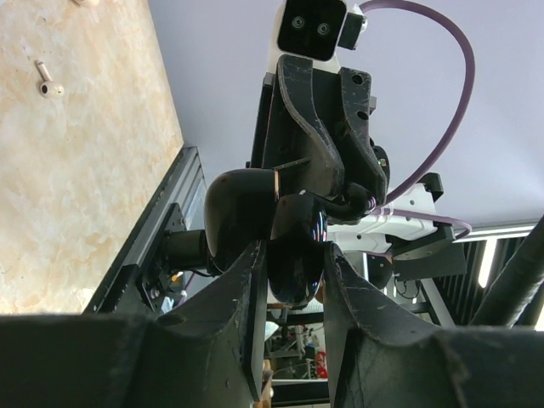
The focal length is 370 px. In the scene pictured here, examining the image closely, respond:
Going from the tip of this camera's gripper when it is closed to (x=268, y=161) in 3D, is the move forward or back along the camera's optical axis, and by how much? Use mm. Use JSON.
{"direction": "forward", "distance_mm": 74}

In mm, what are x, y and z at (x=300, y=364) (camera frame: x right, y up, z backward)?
(479, -2661, -6062)

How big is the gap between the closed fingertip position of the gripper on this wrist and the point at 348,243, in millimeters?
380

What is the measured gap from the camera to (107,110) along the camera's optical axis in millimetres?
453

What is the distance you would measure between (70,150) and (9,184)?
0.293 feet

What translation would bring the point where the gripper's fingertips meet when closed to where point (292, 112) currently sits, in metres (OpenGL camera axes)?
(0.003, 0.069, -0.053)

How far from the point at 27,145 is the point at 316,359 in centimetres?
639.8

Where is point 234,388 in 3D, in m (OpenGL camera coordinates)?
(-0.007, -0.035, -0.070)

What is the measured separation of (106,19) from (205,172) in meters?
0.42

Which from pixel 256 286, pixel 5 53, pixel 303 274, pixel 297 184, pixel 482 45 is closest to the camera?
pixel 256 286

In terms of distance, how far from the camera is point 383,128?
2.550 ft

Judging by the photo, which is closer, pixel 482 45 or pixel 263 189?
pixel 263 189

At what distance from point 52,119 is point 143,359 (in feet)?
1.23

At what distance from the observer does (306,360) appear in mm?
6083

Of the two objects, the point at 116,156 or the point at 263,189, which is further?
the point at 116,156

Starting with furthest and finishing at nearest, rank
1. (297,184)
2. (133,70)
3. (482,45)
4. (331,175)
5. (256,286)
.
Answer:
1. (482,45)
2. (133,70)
3. (297,184)
4. (331,175)
5. (256,286)

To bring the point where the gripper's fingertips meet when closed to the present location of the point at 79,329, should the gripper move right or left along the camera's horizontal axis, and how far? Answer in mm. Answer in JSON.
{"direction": "left", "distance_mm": 27}

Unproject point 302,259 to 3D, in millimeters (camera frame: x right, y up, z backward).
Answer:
(11, -20, -131)

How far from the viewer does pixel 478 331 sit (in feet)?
0.11

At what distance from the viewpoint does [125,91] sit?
1.663 ft

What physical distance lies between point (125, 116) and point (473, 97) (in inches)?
26.08

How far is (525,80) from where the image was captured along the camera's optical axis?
0.71m

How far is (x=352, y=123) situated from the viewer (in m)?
0.20

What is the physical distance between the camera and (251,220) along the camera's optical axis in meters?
0.14

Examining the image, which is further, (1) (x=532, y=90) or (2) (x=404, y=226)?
(1) (x=532, y=90)

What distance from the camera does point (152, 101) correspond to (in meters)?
0.60

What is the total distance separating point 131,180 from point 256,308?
0.44 m
